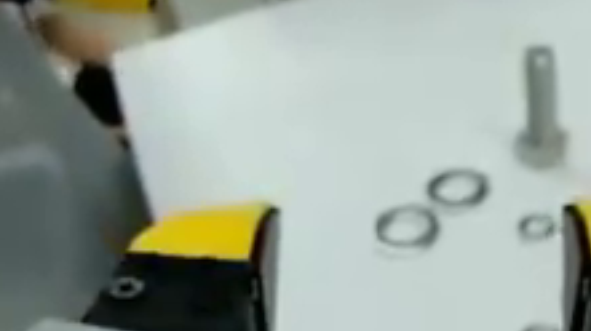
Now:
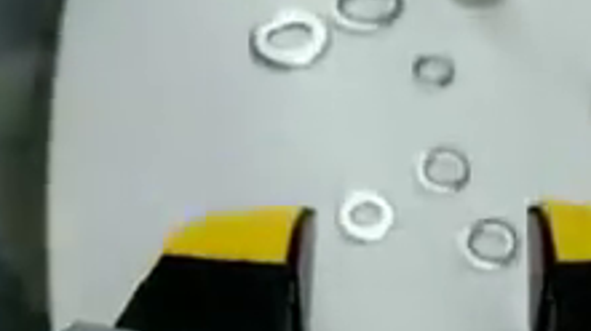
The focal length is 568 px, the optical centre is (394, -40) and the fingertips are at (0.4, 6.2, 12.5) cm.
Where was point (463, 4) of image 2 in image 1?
[537, 167]
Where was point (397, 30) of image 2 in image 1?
[493, 201]
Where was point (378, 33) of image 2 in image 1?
[479, 207]
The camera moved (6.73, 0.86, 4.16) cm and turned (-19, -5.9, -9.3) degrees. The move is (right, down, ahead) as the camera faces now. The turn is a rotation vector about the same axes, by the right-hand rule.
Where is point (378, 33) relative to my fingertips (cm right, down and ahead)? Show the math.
In image 1: (479, 207)
Lens distortion: significant, but it mostly cancels in the depth
Corrected for the turn = (479, 207) rotated by (19, 5.9, 9.3) degrees = (506, 22)
Disparity in x = 506 − 378 = 128 px
Pixels from centre = 506 − 394 = 112 px
Depth = (focal length × move right − pixels from centre × move ahead) / disparity = (568 × 6.73 − 112 × 4.16) / 128 = (3822.64 − 465.92) / 128 = 3356.72 / 128 = 26.2 cm
Right of the camera = (x − centre x) × depth / focal length = (378 − 394) × 26.2 / 568 = -0.7 cm
Down from the camera = (y − centre y) × depth / focal length = (33 − (-40)) × 26.2 / 568 = 3.4 cm
From the fingertips = (right, down, depth) − fingertips = (-0.7, 3.4, 26.2) − (0.4, 6.2, 12.5) = (-1.1, -2.8, 13.7) cm
Between the fingers? no
